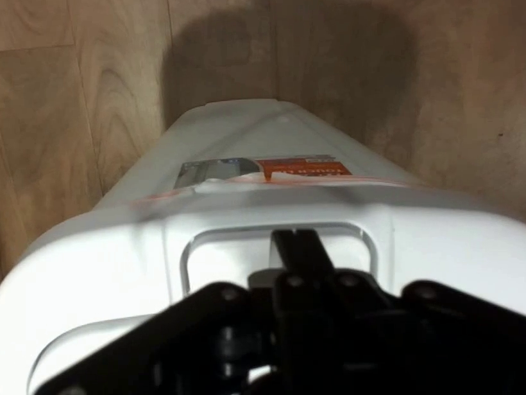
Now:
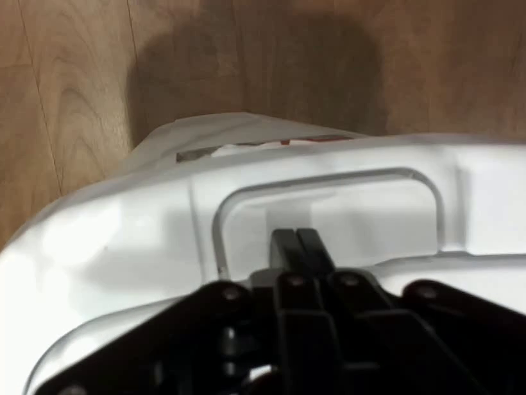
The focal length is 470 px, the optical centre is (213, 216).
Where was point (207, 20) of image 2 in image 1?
[243, 6]
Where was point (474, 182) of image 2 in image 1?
[404, 240]
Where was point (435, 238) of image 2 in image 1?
hidden
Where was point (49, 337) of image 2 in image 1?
[50, 334]
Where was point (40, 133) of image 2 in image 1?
[80, 109]
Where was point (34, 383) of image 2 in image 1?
[39, 366]
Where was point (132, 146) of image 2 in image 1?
[164, 128]
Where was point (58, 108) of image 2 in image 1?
[97, 87]
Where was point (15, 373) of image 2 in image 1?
[25, 358]
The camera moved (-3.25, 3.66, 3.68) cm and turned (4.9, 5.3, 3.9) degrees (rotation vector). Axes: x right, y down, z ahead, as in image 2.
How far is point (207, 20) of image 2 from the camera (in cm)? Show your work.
Same point in image 1: (243, 6)
Lens distortion: small
With the camera's turn undone = (243, 6) rotated by (-4.9, -5.3, -3.9) degrees = (187, 53)
Disparity in y = 53 − 20 = 33 px
Pixels from centre = 53 − 216 = -163 px
Depth = (focal length × move down − pixels from centre × move ahead) / disparity = (470 × 3.66 − (-163) × 3.68) / 33 = (1720.2 − (-599.84)) / 33 = 2320.04 / 33 = 70.3 cm
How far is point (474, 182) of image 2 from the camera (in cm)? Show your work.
Same point in image 1: (404, 240)
Lens distortion: small
With the camera's turn undone = (404, 240) rotated by (-4.9, -5.3, -3.9) degrees = (359, 268)
Disparity in x = 359 − 474 = -115 px
Pixels from centre = 359 − 213 = 146 px
Depth = (focal length × move right − pixels from centre × move ahead) / disparity = (470 × (-3.25) − 146 × 3.68) / (-115) = (-1527.5 − 537.28) / (-115) = -2064.78 / (-115) = 18.0 cm
